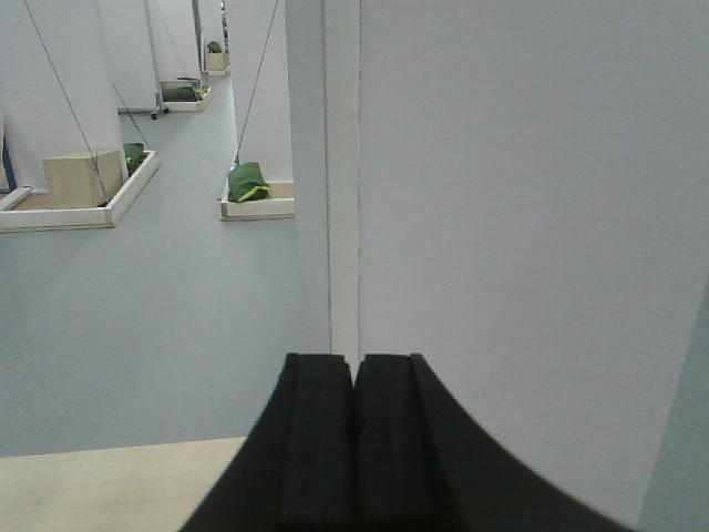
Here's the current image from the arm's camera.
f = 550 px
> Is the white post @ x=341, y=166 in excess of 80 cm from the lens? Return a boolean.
false
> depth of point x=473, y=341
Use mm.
approx. 618 mm
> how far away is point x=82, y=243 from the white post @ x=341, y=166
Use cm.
approx. 248.9 cm
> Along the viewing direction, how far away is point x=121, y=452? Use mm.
approx. 1334 mm
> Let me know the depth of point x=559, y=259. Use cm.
approx. 58.7 cm
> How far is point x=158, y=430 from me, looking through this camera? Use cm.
approx. 145.5 cm
